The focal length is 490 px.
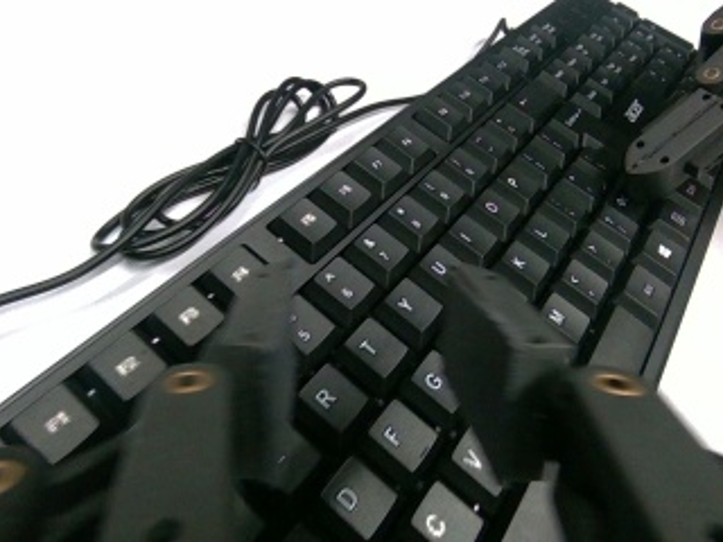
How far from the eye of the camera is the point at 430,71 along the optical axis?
0.846 ft

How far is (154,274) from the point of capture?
0.498 feet

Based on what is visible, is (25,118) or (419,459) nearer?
(419,459)

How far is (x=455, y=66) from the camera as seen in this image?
266 mm

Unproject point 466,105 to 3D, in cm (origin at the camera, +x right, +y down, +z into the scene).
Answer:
(4.3, -6.9, 20.8)

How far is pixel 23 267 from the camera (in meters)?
0.141

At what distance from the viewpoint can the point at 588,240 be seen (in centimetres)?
18.1

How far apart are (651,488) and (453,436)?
0.080 metres

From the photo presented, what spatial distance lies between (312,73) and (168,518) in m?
0.223

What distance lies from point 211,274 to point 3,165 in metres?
0.096

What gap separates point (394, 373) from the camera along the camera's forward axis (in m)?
0.131

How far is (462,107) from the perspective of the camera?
207 millimetres

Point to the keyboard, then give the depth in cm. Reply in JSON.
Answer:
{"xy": [480, 213], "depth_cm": 17.5}

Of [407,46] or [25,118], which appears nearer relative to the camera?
[25,118]

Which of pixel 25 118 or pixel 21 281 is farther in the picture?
pixel 25 118

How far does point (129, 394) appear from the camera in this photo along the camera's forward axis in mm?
109

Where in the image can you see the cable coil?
[222,170]

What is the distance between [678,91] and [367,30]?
17.2cm

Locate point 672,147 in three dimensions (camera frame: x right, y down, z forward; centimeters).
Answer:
(11.5, -4.6, 18.9)
